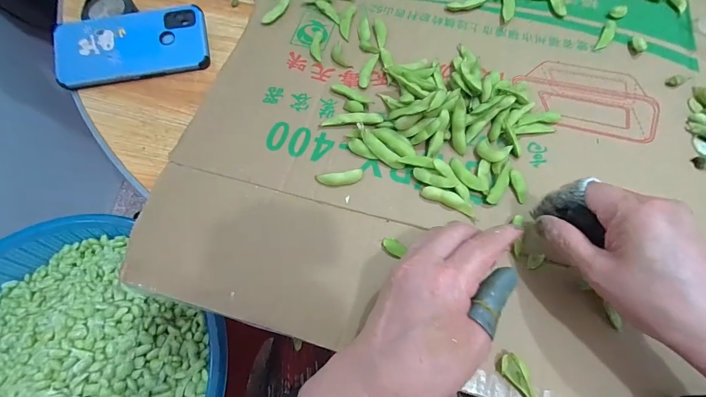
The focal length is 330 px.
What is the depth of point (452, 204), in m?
0.293
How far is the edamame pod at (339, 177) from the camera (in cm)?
31.0
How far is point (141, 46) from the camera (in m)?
0.373
